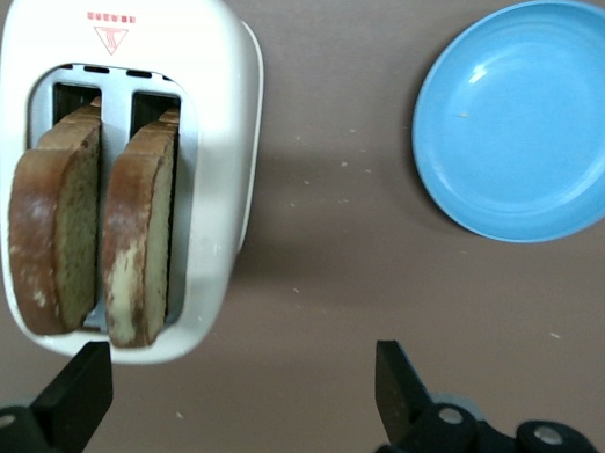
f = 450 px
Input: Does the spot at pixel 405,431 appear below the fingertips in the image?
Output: Yes.
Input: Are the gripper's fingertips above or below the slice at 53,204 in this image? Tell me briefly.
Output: In the image, the gripper's fingertips are below the slice at 53,204.
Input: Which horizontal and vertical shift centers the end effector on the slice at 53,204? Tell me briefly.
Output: It needs 8.2 cm left and 5.0 cm up.
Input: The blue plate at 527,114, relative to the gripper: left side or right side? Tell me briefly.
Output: Should be right.
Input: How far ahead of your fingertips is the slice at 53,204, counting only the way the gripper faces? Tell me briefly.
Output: 2.8 cm in the pointing direction.
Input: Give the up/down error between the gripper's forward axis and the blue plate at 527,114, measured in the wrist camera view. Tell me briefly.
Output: Approximately 9.9 cm up.
